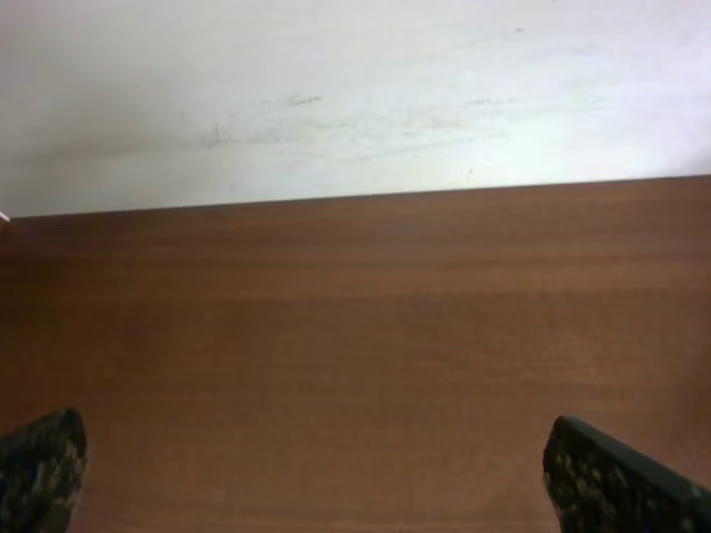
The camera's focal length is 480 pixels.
**How far away does the spot at pixel (339,173) sit from the point where this was shot?
a: 12.0 inches b: 24.5 inches**
b: 24.5 inches

**What's the depth of the spot at pixel (366,102) in this frame?
a: 37.3 inches b: 20.3 inches**
b: 20.3 inches

**Distance from camera to the spot at pixel (612,353): does it exceed 50 inches?
a: Yes b: No**
b: No

